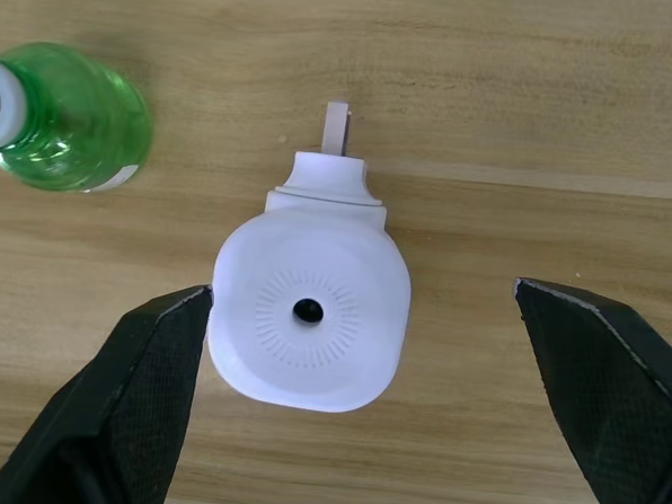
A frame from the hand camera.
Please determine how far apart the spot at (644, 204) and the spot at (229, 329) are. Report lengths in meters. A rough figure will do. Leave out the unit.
0.15
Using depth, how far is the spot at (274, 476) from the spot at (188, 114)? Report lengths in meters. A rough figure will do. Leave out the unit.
0.14
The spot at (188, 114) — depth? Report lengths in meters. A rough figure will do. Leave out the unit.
0.16
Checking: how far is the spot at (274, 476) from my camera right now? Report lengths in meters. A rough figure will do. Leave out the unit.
0.17
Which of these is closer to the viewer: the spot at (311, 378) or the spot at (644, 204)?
spot at (311, 378)
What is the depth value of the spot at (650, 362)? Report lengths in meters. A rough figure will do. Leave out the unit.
0.06
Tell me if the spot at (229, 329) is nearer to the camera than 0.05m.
No
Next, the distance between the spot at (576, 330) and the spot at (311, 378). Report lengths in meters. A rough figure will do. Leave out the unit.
0.06
